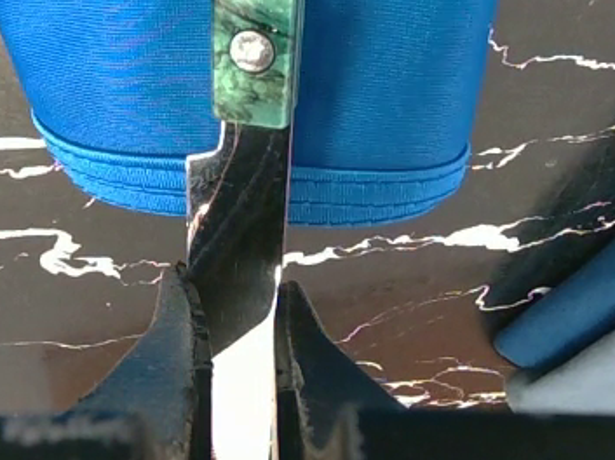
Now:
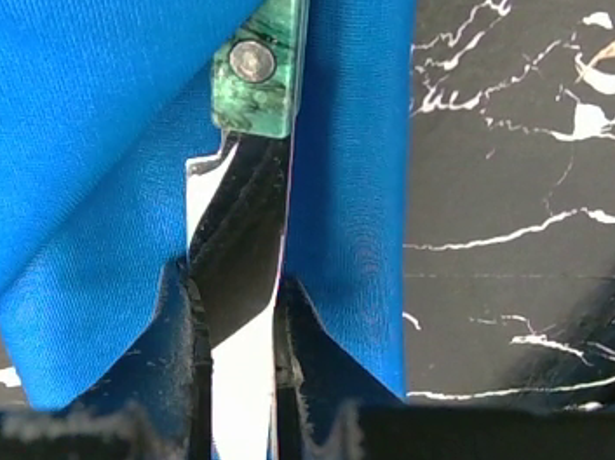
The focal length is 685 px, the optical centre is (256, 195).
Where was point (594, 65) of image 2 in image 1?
out of view
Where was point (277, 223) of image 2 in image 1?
moved
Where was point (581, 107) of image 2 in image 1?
out of view
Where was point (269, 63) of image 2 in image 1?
moved
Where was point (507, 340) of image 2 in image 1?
out of view
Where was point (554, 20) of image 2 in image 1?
out of view
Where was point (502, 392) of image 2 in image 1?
out of view
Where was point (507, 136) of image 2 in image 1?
out of view
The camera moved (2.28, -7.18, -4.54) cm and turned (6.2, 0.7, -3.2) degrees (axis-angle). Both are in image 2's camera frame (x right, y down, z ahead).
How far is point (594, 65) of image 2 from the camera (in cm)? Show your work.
In image 1: out of view, so can't triangulate
Estimated depth ≈ 13.0 cm
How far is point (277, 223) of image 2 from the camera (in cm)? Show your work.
In image 1: it moved, so can't triangulate
Estimated depth ≈ 11.1 cm
